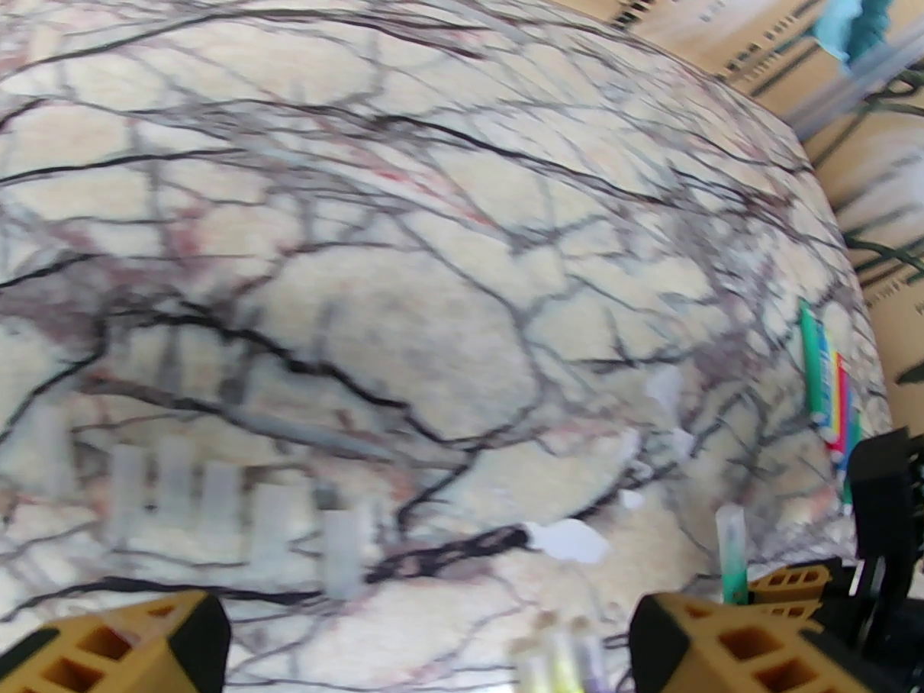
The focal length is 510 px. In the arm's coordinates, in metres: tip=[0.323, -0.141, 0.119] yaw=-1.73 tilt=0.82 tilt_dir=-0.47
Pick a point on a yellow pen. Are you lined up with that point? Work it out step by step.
Yellow pen: at (532, 663)
Spot straight below the gripper: (320, 567)
Offset right in the picture ≈ 0.094 m
Offset up in the picture ≈ -0.051 m
Picture right, in the arm's axes = (cos(yaw), sin(yaw)) = (cos(-1.73), sin(-1.73)) = (-0.159, -0.987)
Picture up, in the arm's axes = (-sin(yaw), cos(yaw)) = (0.987, -0.159)
Move = offset right × picture right + offset up × picture up = 0.094 × (-0.159, -0.987) + (-0.051) × (0.987, -0.159) = (-0.065, -0.085) m
New position = tip + move = (0.323, -0.141) + (-0.065, -0.085) = (0.258, -0.226) m
Length of the move = √((-0.065)² + (-0.085)²) = 0.107 m
Lined up (within 0.02 m)? 0.107 ≥ 0.02, so no
